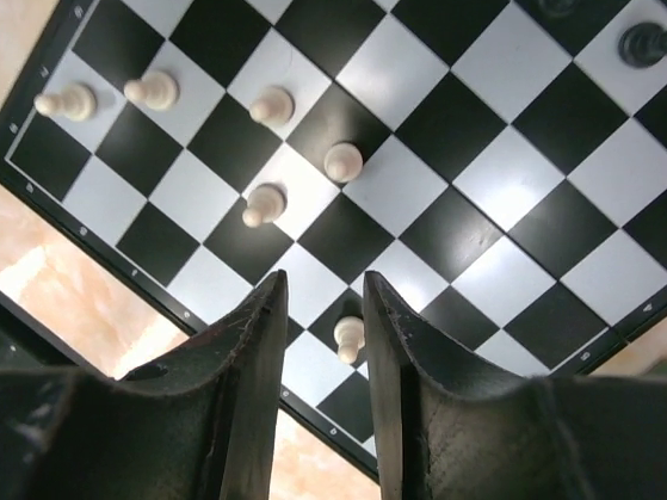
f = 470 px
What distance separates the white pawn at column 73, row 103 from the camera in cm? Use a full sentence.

The white pawn at column 73, row 103 lies at roughly 19.5 cm from the camera.

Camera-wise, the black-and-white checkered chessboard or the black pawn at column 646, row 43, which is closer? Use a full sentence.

Of the black-and-white checkered chessboard and the black pawn at column 646, row 43, the camera is closer to the black pawn.

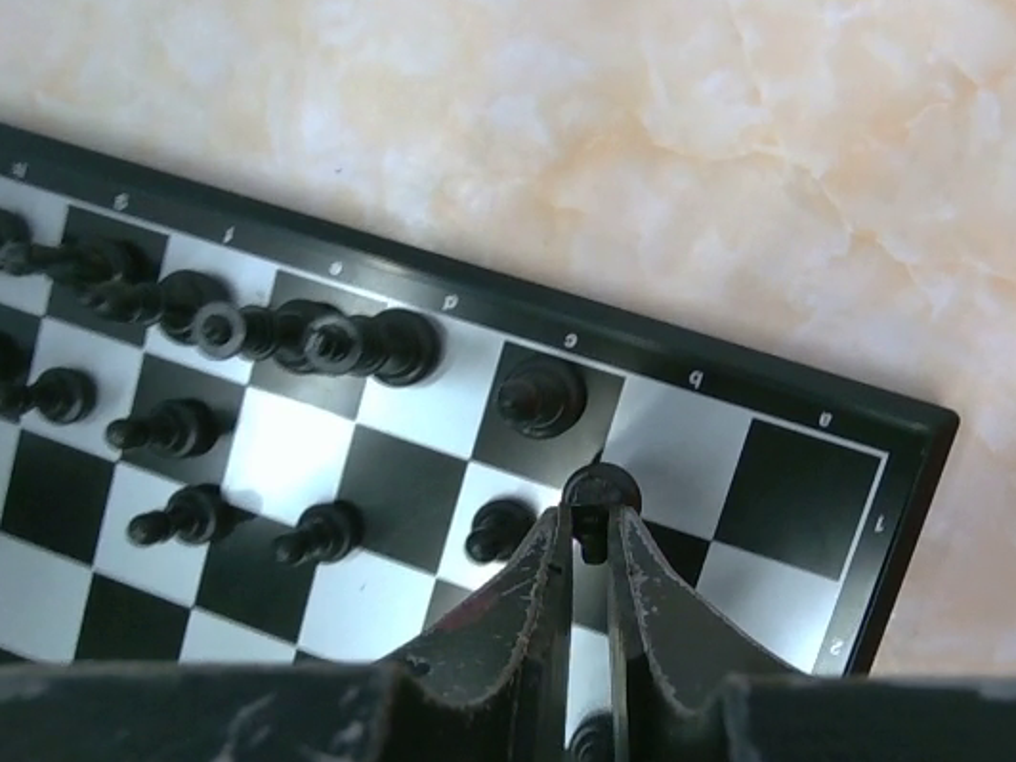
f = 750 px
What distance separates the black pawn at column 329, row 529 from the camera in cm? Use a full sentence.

The black pawn at column 329, row 529 lies at roughly 18.6 cm from the camera.

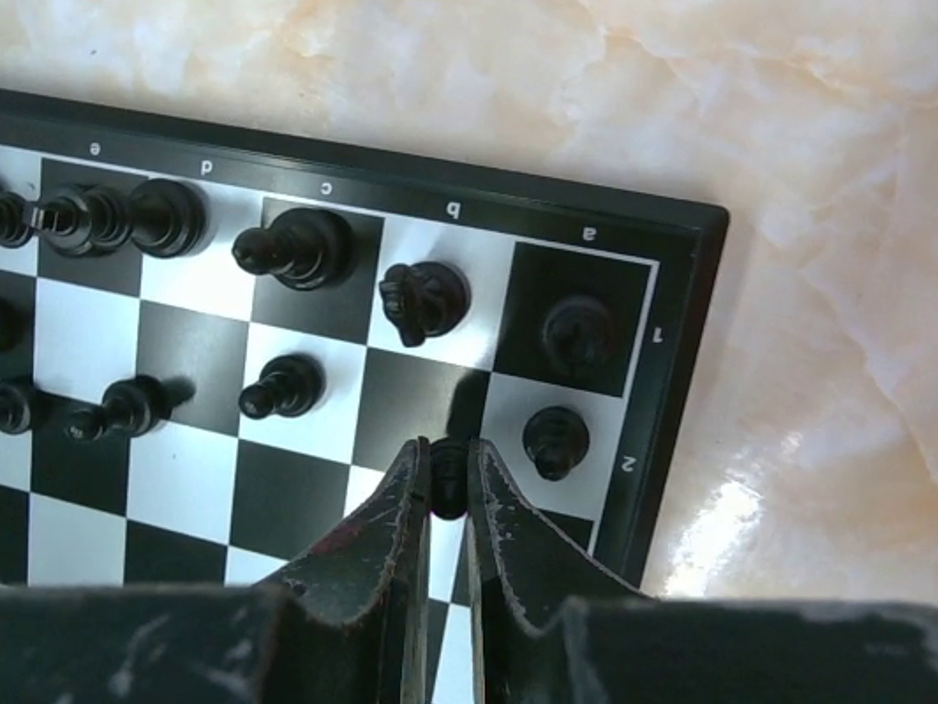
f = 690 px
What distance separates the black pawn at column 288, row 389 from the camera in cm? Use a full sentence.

The black pawn at column 288, row 389 lies at roughly 16.5 cm from the camera.

